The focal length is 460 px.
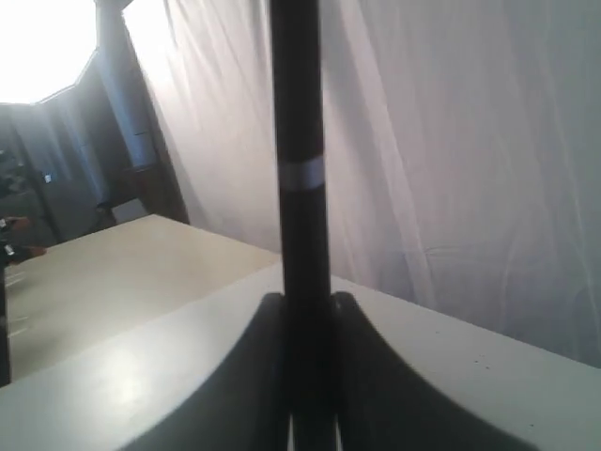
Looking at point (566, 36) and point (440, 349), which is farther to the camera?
point (440, 349)

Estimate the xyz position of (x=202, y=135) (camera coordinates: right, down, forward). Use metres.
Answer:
(-0.409, -0.293, 1.953)

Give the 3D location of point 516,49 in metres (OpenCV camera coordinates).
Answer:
(0.309, -0.222, 0.664)

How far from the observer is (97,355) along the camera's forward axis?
3.407 feet

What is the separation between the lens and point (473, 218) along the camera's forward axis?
845 millimetres

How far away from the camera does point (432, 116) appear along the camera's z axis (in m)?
0.843

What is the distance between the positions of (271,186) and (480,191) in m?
0.843

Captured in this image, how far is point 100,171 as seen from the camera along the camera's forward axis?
3922mm

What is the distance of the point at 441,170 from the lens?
34.25 inches

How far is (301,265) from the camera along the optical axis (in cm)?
9.9

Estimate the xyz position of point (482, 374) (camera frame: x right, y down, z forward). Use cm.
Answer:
(25.6, 23.7, 65.4)

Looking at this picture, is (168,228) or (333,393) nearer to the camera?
(333,393)

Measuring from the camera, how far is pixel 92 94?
3745 millimetres

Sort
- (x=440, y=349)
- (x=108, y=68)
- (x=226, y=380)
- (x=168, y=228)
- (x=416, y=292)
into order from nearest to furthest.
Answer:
(x=226, y=380), (x=440, y=349), (x=416, y=292), (x=168, y=228), (x=108, y=68)

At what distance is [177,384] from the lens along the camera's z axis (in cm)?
82.7

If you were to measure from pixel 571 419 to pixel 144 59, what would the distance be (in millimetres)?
2224

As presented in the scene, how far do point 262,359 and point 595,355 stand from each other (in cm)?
81.4

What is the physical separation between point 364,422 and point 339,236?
1221mm

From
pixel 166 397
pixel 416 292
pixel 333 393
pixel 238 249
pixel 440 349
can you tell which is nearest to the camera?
pixel 333 393

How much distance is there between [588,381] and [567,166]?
0.287m

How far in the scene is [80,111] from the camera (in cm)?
382.1

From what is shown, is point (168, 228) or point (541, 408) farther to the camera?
point (168, 228)

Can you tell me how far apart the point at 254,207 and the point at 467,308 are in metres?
0.954
